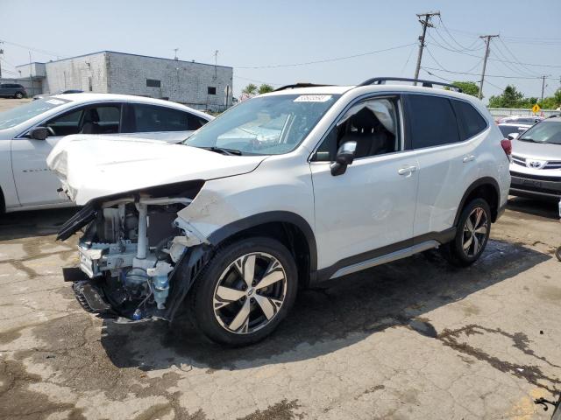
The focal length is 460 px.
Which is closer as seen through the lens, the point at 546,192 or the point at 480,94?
the point at 546,192

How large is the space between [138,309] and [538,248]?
5370 mm

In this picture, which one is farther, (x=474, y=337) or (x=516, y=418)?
(x=474, y=337)

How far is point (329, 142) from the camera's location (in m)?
3.51

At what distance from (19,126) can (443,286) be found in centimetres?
532

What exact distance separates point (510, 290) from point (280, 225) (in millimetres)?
2688

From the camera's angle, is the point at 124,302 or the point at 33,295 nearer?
the point at 124,302

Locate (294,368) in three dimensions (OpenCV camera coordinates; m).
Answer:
(0.09, 1.07, 3.06)

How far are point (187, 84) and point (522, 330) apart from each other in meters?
53.3

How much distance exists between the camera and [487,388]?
2916 millimetres

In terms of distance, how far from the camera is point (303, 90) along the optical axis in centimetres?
413

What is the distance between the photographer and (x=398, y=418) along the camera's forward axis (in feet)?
8.59

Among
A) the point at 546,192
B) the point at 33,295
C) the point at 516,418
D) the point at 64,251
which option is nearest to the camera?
the point at 516,418

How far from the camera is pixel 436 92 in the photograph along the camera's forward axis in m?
4.57

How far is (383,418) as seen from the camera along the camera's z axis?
2611 millimetres

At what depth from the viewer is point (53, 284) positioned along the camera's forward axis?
4.29m

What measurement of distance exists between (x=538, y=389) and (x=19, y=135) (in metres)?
5.91

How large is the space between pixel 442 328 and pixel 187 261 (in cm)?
217

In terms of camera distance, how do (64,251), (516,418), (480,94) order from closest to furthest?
(516,418), (64,251), (480,94)

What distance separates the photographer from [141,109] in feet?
21.4

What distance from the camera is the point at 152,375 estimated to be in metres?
2.94

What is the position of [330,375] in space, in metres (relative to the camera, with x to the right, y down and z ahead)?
(0.33, 1.09, 3.01)

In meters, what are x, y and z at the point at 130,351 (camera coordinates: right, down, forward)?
(-1.06, 1.00, 3.22)
